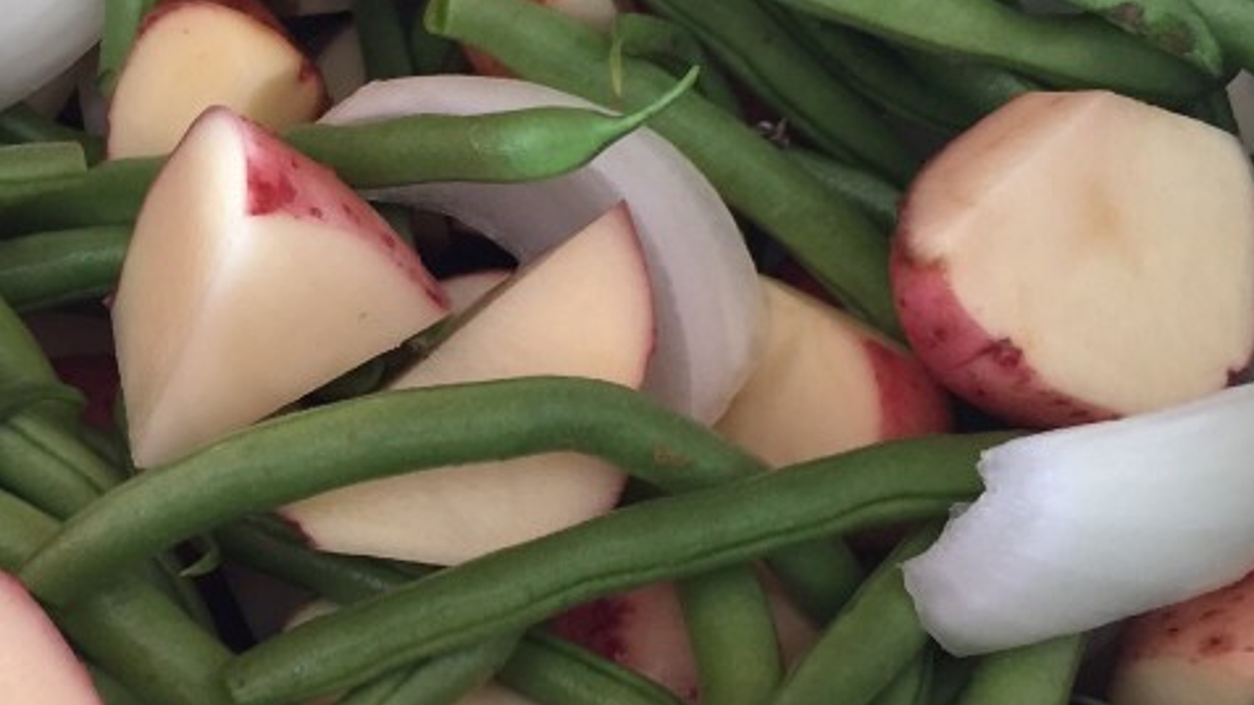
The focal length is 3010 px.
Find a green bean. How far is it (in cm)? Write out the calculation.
Location: (377, 453)
Opposite edges: (22, 572), (747, 453)
Size in the image = √((747 - 22)² + (572 - 453)²) = 735 px
Physical size ≈ 7.8 cm
Distance = focal length × physical size / size in the image = 3010 × 7.8 / 735 = 31.9 cm
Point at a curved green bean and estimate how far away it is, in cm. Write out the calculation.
Location: (613, 559)
Opposite edges: (227, 677), (992, 440)
Size in the image = √((992 - 227)² + (677 - 440)²) = 801 px
Physical size ≈ 8.4 cm
Distance = focal length × physical size / size in the image = 3010 × 8.4 / 801 = 31.6 cm
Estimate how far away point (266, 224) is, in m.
0.316
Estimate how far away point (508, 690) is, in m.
0.326
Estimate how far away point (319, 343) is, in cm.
32.6
